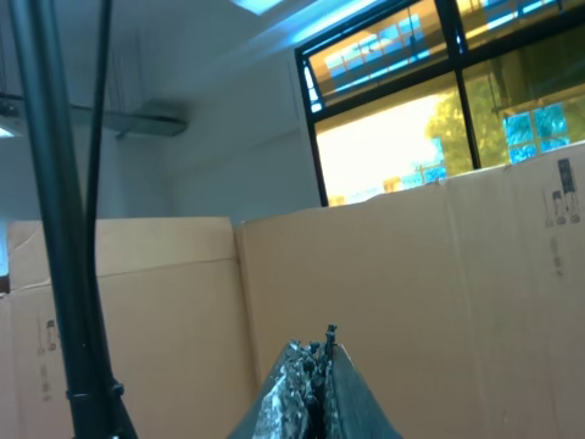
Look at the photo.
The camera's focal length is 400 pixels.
Input: What's the distance to the spot at pixel column 280, row 390 from the camera position? Use a full sentence.
Output: Seen from the camera, the spot at pixel column 280, row 390 lies at a depth of 0.2ft.
Input: Let me check the distance from the spot at pixel column 280, row 390 to the spot at pixel column 345, row 293. Use a full sentence.
Output: A straight line from the spot at pixel column 280, row 390 to the spot at pixel column 345, row 293 would be 3.3ft long.
Input: Estimate how far from the lens the spot at pixel column 210, row 45 is. Use a full sentence.
Output: In camera coordinates, the spot at pixel column 210, row 45 has a depth of 11.6ft.
Input: Is distance camera to the spot at pixel column 502, row 132 smaller than 6ft? True or false?
Output: False.
Input: What is the Euclidean distance between the spot at pixel column 502, row 132 and the spot at pixel column 33, row 120? Use a full sentence.
Output: The spot at pixel column 33, row 120 lies at a distance from the spot at pixel column 502, row 132 of about 9.8ft.
Input: Could you estimate how far the spot at pixel column 149, row 188 is from the camera? Use a full sentence.
Output: The spot at pixel column 149, row 188 lies at roughly 14.0ft from the camera.
Input: Less than 5ft from the camera: is that where the spot at pixel column 316, row 45 is? True or false?
Output: False.
Input: What's the camera's distance to the spot at pixel column 345, row 293? Use a full sentence.
Output: Relative to the camera, the spot at pixel column 345, row 293 sits at a depth of 3.5ft.
